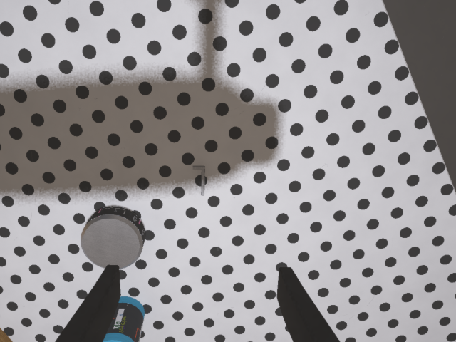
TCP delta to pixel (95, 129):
13.6 cm left; 0.9 cm up; 32.6 cm forward.
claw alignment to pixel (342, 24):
16.9 cm right; 13.7 cm up.
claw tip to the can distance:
34.3 cm.
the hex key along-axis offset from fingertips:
32.5 cm.
